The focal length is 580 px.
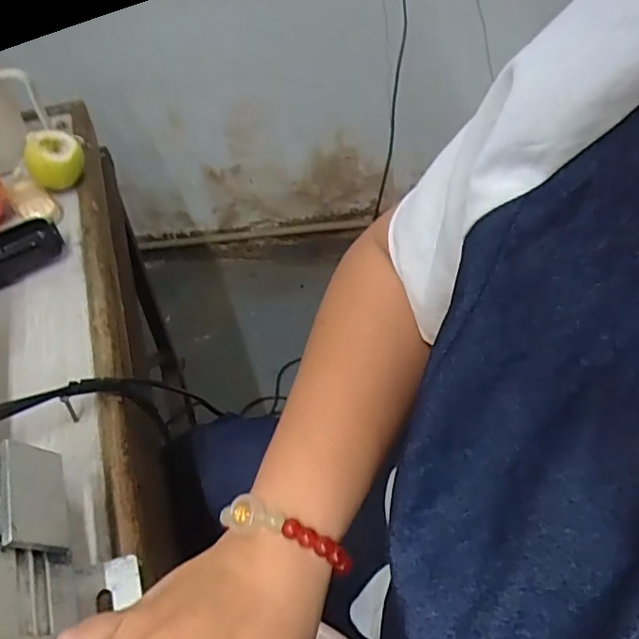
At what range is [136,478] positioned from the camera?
407 mm

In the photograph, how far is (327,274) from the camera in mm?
1524

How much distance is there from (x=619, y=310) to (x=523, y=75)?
0.282 feet

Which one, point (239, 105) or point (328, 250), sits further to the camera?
point (328, 250)

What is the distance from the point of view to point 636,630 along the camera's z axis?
6.45 inches

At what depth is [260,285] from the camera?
1.52 m

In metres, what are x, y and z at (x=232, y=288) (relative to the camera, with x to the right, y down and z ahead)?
(-0.225, -0.082, 1.510)

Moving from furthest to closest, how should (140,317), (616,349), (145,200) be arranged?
(145,200) > (140,317) > (616,349)

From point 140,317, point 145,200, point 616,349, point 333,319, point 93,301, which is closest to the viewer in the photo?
point 616,349

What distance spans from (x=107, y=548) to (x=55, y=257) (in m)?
0.29

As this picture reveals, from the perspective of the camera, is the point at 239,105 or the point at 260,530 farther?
the point at 239,105

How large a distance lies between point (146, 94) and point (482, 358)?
1.15 metres

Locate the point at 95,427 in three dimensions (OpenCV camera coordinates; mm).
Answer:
(-166, 80, 431)

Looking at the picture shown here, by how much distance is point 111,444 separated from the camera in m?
0.42

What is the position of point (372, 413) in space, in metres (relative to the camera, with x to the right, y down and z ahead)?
(0.030, 0.053, 0.329)

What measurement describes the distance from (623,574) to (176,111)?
1217 millimetres

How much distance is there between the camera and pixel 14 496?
300 mm

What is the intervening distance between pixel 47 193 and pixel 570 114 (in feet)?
1.83

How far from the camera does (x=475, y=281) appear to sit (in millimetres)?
220

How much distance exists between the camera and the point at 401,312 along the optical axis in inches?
13.78

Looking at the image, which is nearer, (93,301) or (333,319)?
(333,319)

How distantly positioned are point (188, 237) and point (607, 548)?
4.573 ft

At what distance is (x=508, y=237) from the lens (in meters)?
0.21
